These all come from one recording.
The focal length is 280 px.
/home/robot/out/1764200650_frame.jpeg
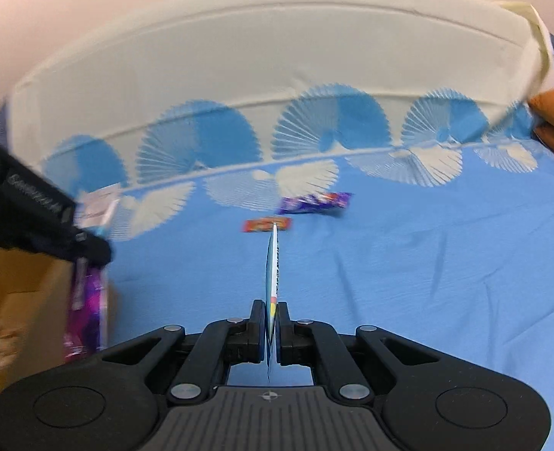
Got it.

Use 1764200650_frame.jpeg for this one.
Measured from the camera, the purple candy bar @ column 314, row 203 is 43.5 cm away.
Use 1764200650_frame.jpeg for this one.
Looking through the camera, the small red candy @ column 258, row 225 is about 44.4 cm away.
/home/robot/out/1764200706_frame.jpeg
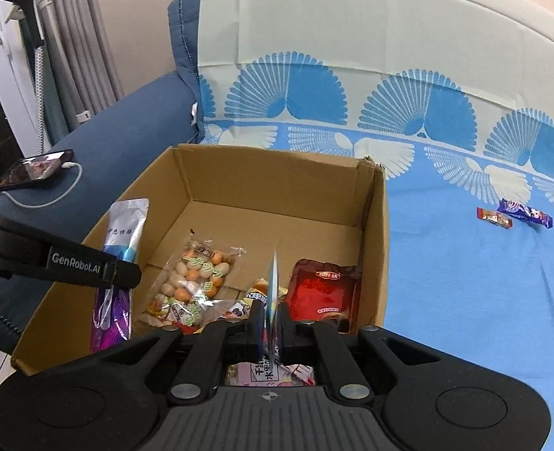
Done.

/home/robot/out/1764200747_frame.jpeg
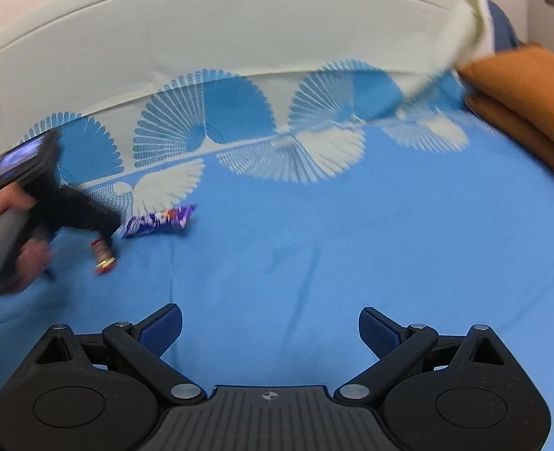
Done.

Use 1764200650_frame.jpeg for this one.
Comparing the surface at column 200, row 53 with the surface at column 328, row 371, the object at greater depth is the surface at column 200, row 53.
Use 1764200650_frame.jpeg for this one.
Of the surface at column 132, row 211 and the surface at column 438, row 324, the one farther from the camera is the surface at column 132, row 211.
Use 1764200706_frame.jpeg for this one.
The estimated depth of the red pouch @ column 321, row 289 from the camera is 29.9 cm.
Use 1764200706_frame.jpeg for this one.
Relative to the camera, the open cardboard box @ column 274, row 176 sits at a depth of 36.3 cm.
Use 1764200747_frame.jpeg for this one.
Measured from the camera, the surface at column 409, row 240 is 30.5 cm away.
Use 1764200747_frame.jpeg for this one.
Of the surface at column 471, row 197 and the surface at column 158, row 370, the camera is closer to the surface at column 158, row 370.
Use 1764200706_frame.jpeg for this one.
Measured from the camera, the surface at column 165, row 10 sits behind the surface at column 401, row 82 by 15.8 cm.
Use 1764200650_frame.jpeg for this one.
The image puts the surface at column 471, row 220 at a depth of 37.8 cm.
